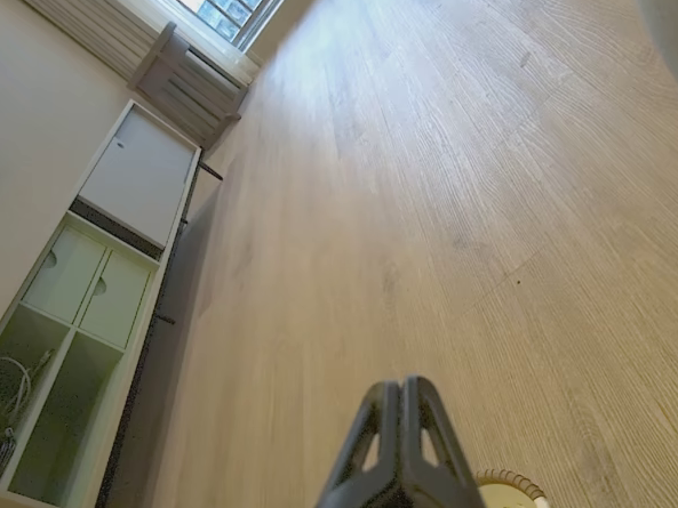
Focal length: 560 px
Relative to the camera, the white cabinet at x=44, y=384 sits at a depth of 143 centimeters.
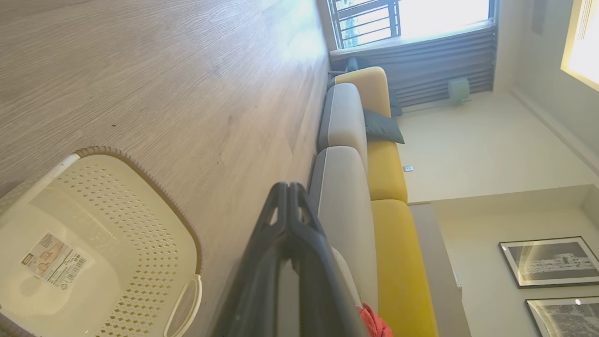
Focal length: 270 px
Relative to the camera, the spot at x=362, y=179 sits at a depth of 178 centimeters.
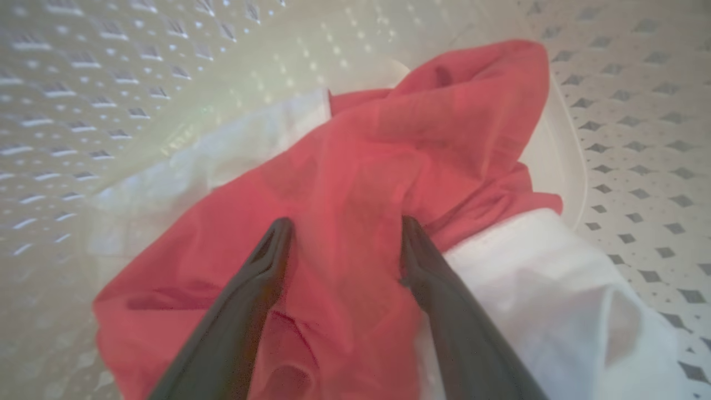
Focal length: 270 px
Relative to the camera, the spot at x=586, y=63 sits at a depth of 16 centimeters.
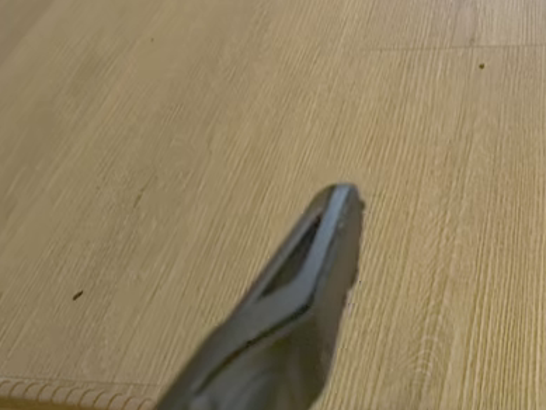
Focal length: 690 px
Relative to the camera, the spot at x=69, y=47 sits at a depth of 78 centimeters.
